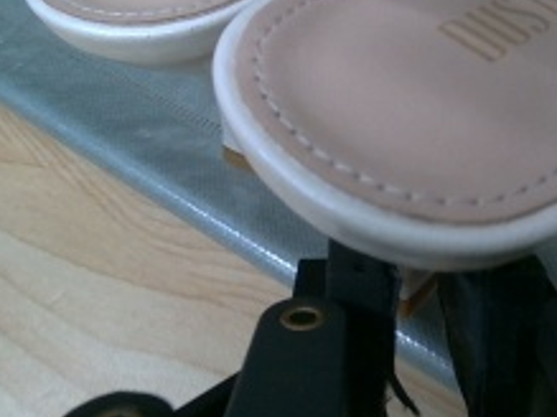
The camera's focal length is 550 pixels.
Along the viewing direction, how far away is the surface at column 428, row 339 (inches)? Roughly 4.3 inches
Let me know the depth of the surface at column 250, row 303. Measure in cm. Roughly 14.8 centimeters
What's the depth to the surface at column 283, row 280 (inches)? Roughly 5.8 inches
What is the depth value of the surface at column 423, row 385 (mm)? Roughly 124 millimeters
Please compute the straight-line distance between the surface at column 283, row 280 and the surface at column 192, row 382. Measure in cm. Roughly 3.3 centimeters
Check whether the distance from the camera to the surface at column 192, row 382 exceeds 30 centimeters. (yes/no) No
